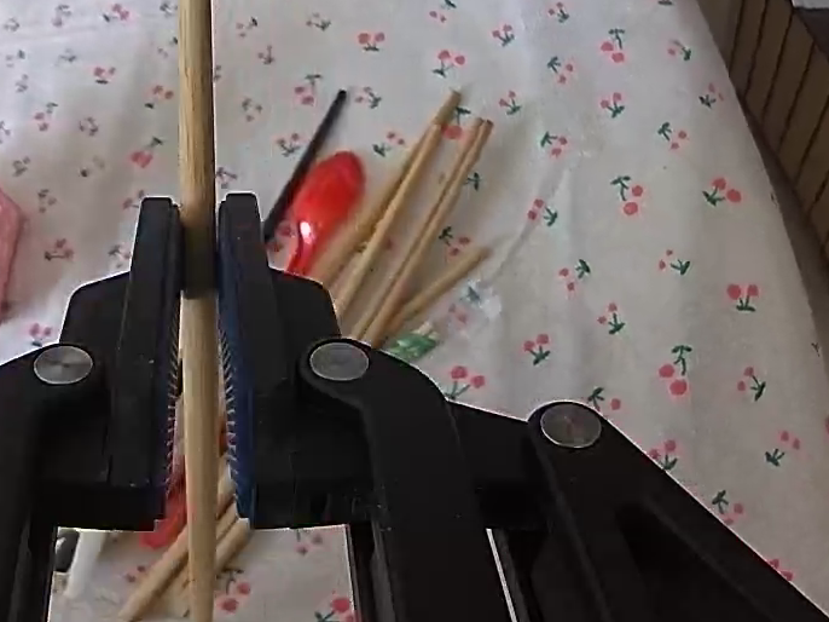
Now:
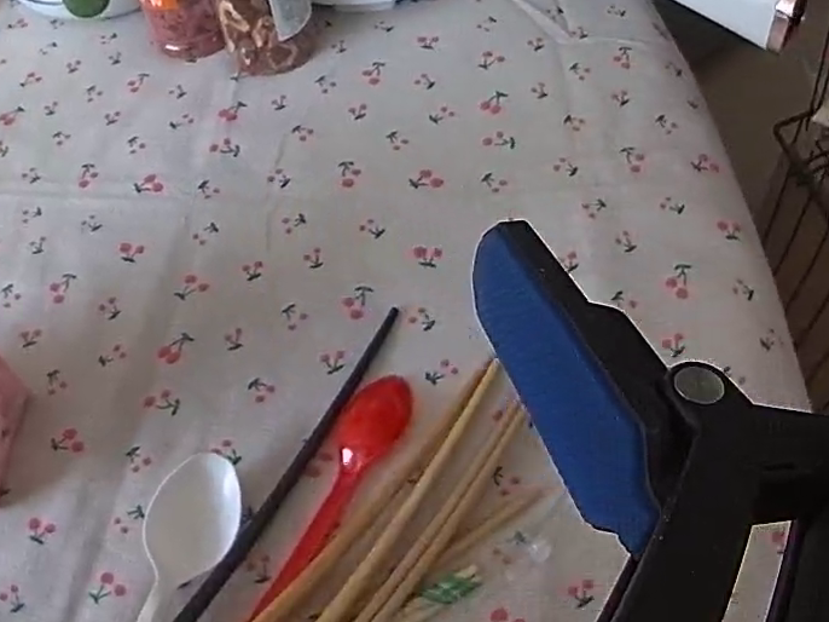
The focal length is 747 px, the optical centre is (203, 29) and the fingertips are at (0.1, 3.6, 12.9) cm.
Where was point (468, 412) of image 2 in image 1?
[413, 176]
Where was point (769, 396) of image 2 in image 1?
[712, 151]
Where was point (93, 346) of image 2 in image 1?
[76, 162]
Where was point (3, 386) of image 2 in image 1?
out of view
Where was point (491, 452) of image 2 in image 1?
[437, 213]
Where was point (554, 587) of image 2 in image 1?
[509, 343]
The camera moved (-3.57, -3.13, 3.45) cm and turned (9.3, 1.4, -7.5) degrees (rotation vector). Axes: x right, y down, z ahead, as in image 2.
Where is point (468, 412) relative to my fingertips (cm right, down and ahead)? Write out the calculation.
Match in image 1: (413, 176)
Lens distortion: too large to triangulate
Estimated depth ≈ 25.2 cm
Right of the camera ≈ 10.4 cm
Down from the camera ≈ 15.0 cm
From the fingertips = (right, down, depth) − fingertips = (10.4, 15.0, 25.2) − (0.1, 3.6, 12.9) = (10.3, 11.4, 12.3) cm
Would the fingertips close on that exact spot? no
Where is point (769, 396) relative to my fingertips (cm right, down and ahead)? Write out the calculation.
Match in image 1: (712, 151)
Lens distortion: too large to triangulate
Estimated depth ≈ 20.8 cm
Right of the camera ≈ 22.8 cm
Down from the camera ≈ 14.7 cm
From the fingertips = (right, down, depth) − fingertips = (22.8, 14.7, 20.8) − (0.1, 3.6, 12.9) = (22.7, 11.1, 7.9) cm
Would the fingertips close on that exact spot? no
